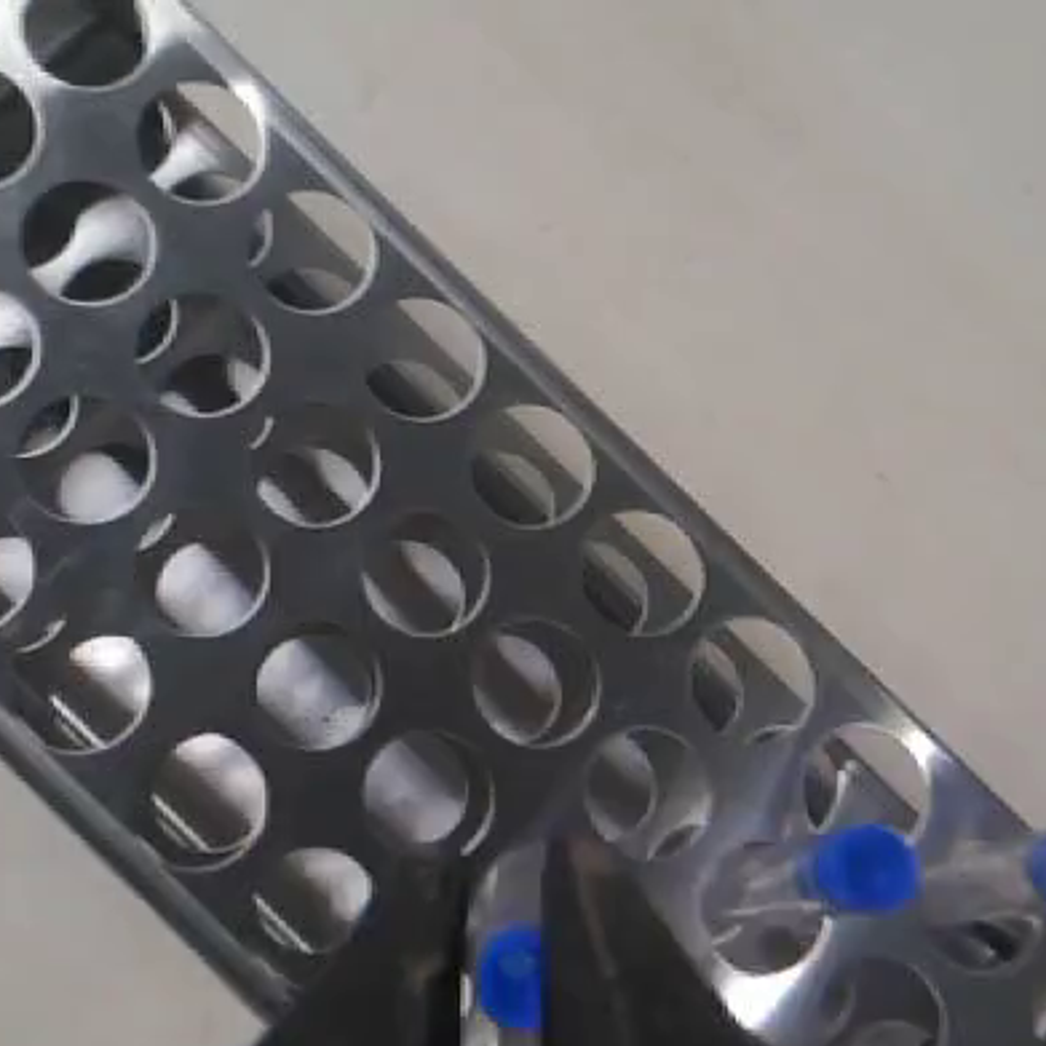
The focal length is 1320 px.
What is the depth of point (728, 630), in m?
0.22
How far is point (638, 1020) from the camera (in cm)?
8.6
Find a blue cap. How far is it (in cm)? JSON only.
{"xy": [860, 870], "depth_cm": 18.4}
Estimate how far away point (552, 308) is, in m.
0.31
